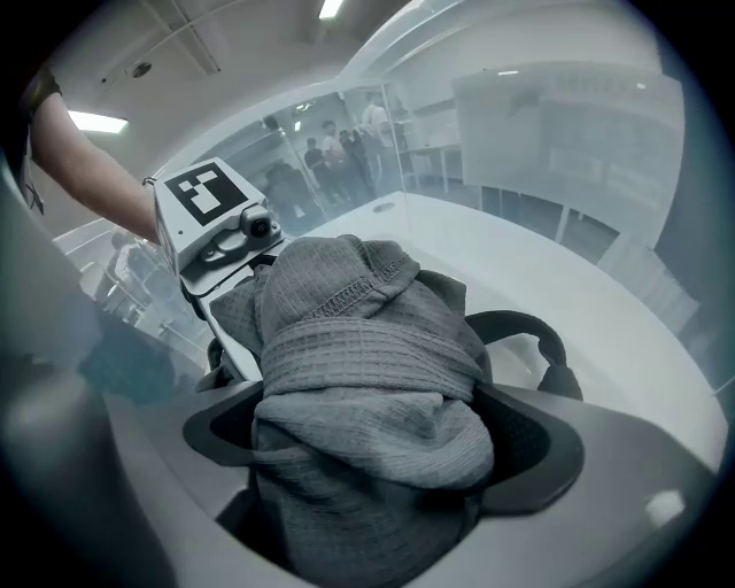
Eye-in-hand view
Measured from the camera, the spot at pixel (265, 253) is 14.6 cm away.
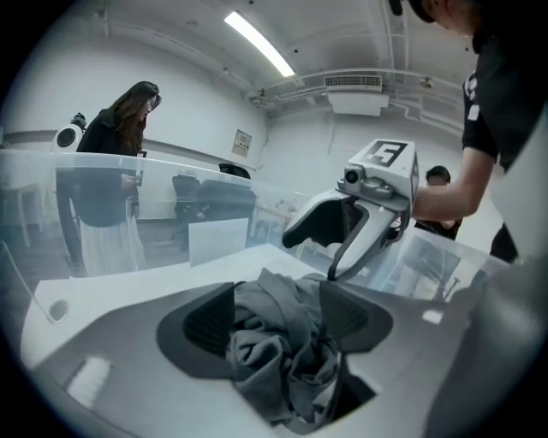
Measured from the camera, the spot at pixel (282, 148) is 289.1 cm away.
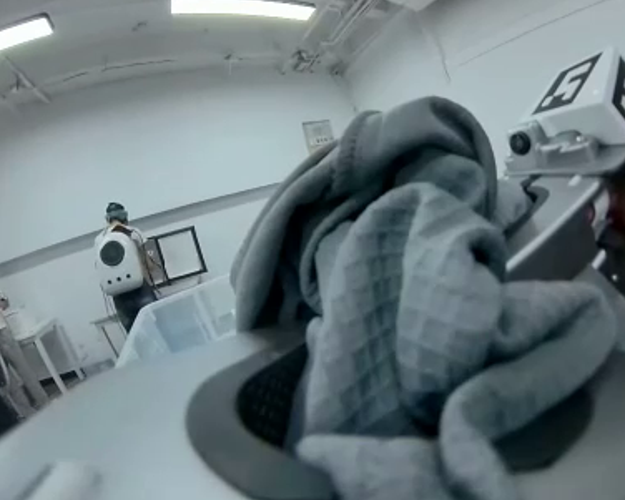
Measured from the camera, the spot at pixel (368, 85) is 297.6 cm away.
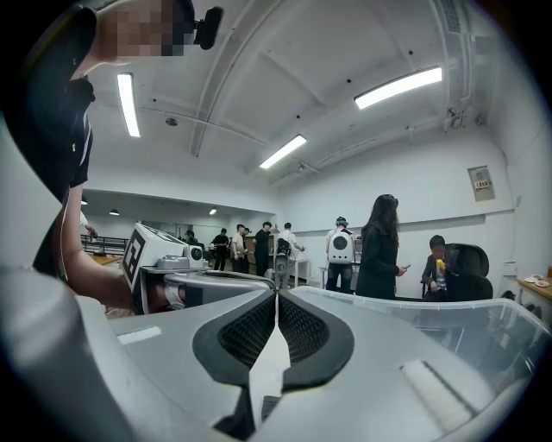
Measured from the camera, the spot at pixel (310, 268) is 352.6 cm away.
